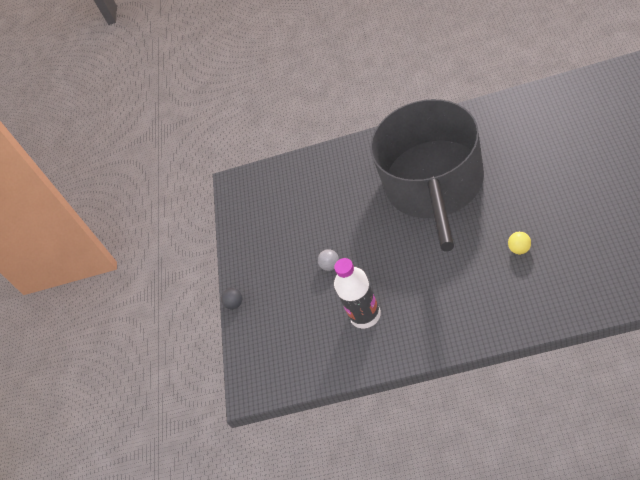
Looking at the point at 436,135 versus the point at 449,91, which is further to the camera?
the point at 449,91

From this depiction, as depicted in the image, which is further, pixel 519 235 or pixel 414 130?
pixel 414 130

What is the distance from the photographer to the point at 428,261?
1.487m

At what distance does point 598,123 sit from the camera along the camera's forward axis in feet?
5.134

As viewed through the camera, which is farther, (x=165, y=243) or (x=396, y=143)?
(x=165, y=243)

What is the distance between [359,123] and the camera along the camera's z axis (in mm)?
2997

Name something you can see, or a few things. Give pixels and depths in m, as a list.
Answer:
- ball (327, 259): 1.505 m

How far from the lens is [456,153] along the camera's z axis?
161.2cm

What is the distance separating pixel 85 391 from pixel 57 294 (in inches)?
17.40

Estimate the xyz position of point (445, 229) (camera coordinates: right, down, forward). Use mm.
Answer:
(206, -17, 1345)

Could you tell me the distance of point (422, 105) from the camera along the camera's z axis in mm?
1572

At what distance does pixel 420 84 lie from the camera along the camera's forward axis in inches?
119.26

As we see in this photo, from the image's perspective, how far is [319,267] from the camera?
1.545 meters

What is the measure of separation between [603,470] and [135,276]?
1637mm

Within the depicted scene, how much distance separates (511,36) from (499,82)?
23.8 centimetres

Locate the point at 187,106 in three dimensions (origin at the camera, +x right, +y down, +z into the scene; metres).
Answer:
(-0.536, -0.540, 3.317)

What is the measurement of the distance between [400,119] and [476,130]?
0.524 ft

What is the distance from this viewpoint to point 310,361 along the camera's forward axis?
143.2 centimetres
